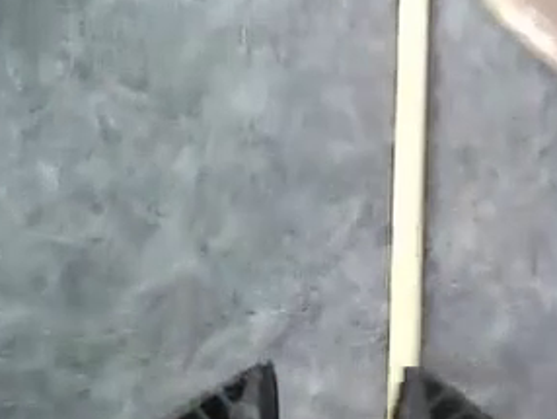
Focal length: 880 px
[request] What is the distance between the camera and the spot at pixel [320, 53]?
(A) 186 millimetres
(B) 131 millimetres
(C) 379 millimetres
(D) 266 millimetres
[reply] (A)
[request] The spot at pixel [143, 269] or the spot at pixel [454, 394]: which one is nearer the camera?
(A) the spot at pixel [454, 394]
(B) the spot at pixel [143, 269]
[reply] (A)
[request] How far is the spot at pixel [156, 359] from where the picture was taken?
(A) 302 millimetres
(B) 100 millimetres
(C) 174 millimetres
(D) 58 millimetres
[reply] (C)
